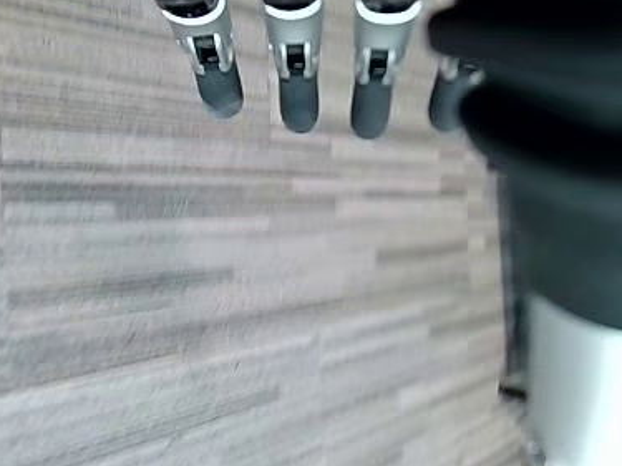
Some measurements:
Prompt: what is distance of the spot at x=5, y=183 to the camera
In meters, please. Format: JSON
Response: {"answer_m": 0.568}

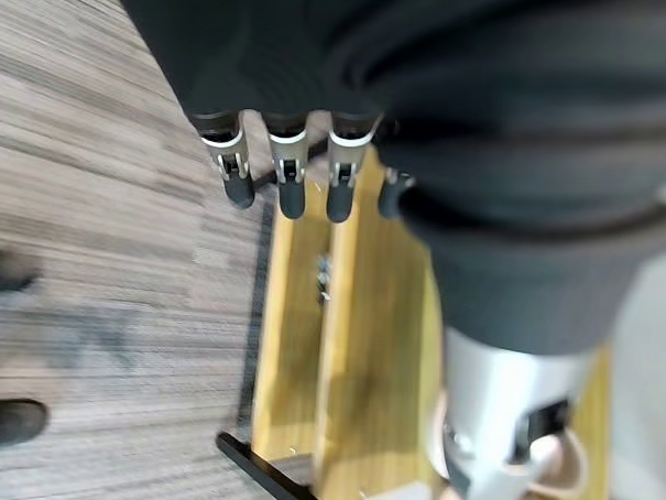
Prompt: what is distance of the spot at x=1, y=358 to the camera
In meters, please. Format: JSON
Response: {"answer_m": 0.467}

